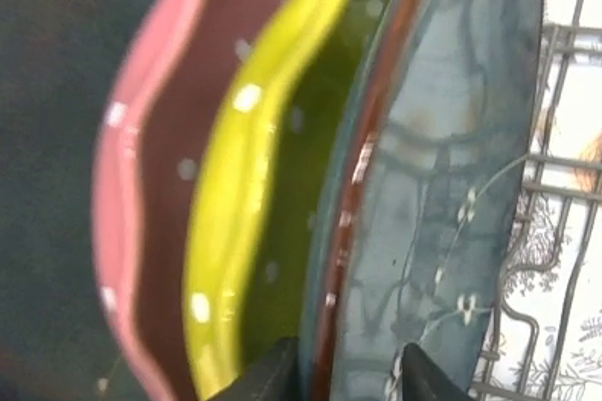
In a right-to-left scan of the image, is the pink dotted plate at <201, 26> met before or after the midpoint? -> after
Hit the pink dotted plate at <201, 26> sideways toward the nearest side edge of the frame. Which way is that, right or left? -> left
